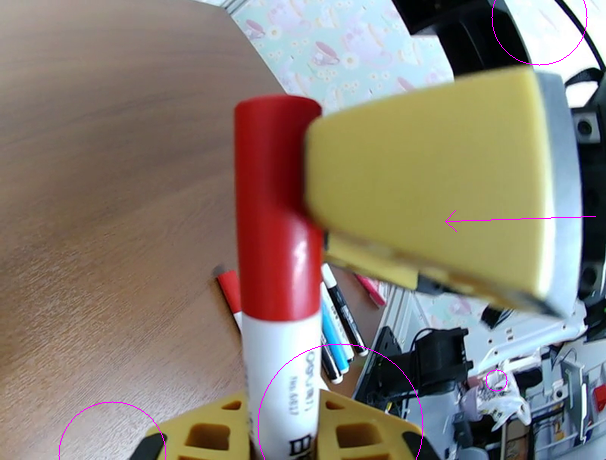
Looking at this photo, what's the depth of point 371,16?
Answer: 51.3 cm
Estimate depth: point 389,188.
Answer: 3.7 cm
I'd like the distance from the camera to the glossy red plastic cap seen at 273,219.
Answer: 4.5 cm
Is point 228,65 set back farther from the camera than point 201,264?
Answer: Yes
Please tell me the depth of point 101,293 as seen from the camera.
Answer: 20.0 cm
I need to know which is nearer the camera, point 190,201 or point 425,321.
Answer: Point 190,201
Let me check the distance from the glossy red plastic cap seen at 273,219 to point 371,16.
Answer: 67.5 cm
